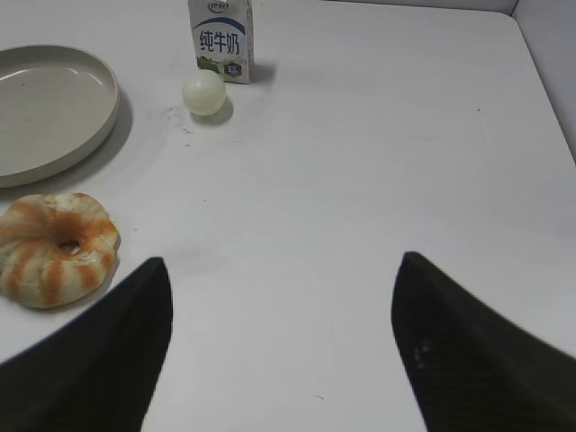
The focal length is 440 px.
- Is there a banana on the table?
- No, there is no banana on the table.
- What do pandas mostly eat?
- Bamboo
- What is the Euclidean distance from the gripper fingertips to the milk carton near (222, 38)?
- 399 millimeters
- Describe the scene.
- A white table holds a pale round plate, a ring-shaped bread, a small pale ball-like object and a carton with Chinese writing. The items are all toward the left side, and most of the table is empty. Two dark gripper fingers show at the bottom.
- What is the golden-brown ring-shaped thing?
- A ring-shaped bread or doughnut
